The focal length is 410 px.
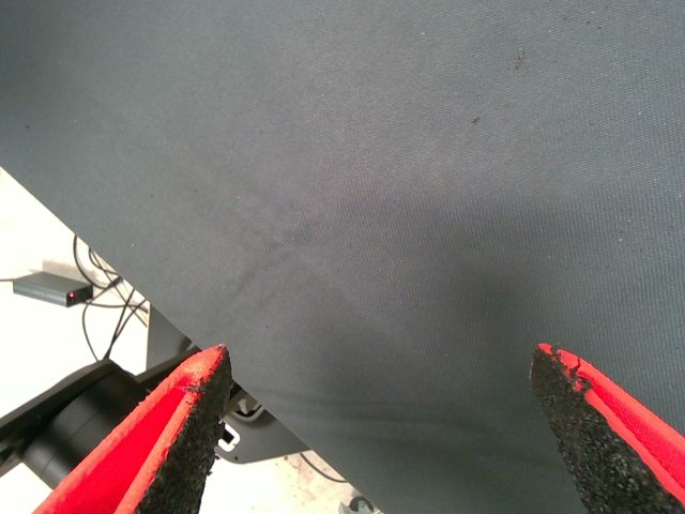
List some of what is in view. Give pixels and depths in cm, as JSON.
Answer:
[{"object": "small black box", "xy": [48, 290], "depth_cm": 153.2}]

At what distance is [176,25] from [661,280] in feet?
0.692

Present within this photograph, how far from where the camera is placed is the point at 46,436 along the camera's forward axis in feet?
1.349

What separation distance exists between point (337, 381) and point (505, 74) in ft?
0.451

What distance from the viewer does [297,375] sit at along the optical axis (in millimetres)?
186

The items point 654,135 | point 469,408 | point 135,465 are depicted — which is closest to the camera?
point 135,465

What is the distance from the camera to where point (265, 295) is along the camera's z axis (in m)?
0.182

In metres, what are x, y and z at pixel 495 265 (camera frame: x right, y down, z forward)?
(0.056, 0.000, 0.155)

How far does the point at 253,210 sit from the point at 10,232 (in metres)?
1.875

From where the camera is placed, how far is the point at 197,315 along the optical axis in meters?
0.193

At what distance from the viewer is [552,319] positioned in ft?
0.506

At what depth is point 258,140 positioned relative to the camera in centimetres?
16.9

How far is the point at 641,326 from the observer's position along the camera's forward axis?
14.7cm

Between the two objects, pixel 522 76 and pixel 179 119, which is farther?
pixel 179 119

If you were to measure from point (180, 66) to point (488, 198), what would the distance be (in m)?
0.137

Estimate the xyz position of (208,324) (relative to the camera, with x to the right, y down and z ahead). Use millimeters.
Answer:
(-64, 28, 193)

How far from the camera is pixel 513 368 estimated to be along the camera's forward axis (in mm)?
161

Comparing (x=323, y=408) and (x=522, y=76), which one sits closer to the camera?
(x=522, y=76)
